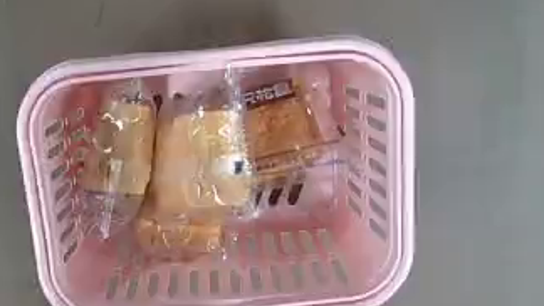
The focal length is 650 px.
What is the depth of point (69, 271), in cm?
50.8
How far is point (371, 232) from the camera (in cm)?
50.6
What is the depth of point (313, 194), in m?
0.592
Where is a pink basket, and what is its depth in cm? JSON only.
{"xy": [324, 251], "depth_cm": 54.3}
